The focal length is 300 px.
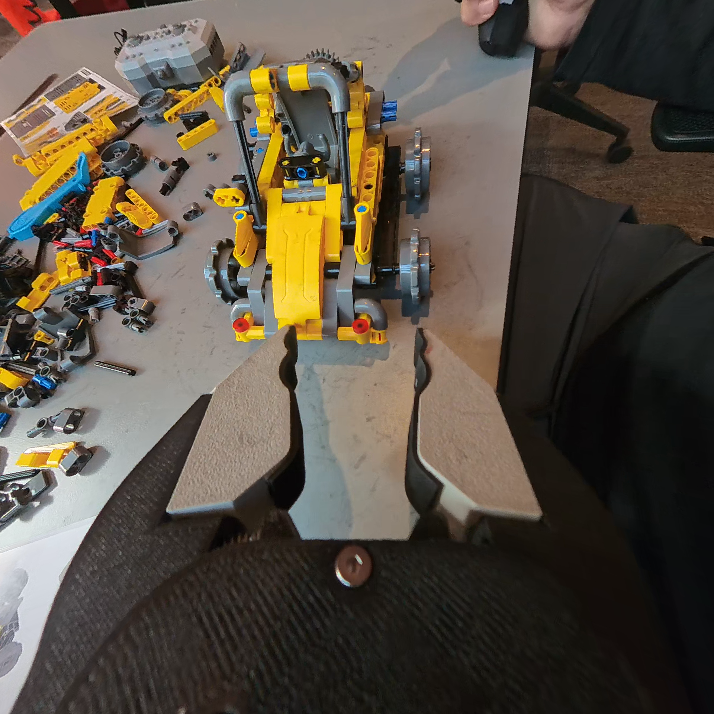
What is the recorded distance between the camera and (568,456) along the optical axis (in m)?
0.199

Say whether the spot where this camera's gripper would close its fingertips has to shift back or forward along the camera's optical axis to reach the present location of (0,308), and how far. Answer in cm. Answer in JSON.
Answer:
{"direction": "forward", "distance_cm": 7.6}

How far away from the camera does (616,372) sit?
0.622 feet

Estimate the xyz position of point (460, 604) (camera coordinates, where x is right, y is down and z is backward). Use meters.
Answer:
(0.016, 0.038, -0.045)

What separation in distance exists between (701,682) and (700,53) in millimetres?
379

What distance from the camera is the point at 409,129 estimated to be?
9.43 inches

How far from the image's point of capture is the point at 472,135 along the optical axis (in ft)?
0.737

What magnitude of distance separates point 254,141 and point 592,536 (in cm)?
34.7

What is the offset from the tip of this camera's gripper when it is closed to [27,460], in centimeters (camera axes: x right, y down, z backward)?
(-19.5, 7.6, -2.5)

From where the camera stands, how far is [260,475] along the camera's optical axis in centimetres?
6.8

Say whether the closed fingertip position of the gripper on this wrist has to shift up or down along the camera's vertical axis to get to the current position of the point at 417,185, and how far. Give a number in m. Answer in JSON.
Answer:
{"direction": "up", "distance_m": 0.091}

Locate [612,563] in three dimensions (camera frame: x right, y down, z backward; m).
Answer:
(0.046, 0.037, -0.054)

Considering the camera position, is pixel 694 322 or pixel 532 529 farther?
pixel 694 322

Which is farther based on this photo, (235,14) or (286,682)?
(235,14)

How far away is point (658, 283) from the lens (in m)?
0.231

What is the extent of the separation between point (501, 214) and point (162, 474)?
0.726 feet

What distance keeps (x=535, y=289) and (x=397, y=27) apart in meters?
0.297

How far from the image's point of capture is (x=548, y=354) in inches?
9.40

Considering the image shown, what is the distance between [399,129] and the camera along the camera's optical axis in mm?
241

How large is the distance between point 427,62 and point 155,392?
353mm

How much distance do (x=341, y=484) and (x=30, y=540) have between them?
177mm

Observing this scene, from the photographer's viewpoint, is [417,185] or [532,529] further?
[417,185]

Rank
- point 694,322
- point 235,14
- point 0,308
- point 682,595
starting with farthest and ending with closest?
1. point 235,14
2. point 0,308
3. point 694,322
4. point 682,595

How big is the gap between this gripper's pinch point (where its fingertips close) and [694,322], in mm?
186

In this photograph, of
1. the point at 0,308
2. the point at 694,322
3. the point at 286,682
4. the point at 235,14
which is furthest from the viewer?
the point at 235,14

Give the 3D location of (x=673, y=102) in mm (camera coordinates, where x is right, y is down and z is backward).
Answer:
(257, -207, -244)

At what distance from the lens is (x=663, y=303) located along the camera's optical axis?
19.4cm
